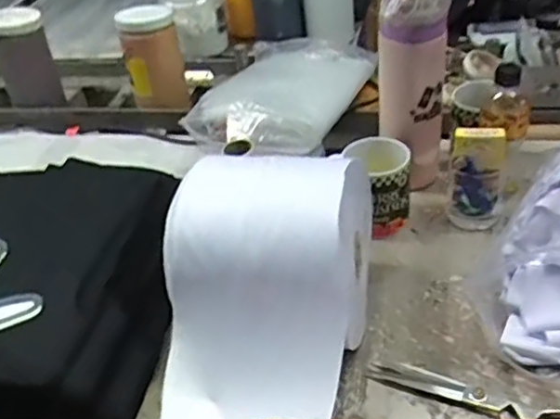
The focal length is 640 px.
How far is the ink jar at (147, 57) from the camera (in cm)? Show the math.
Edges: (141, 5), (165, 109)
Real size ≈ 18.0 cm
Size in pixels = √((165 − 141)² + (109 − 5)²) = 107 px
Depth = focal length × real size / size in pixels = 640 × 18.0 / 107 = 107.7 cm
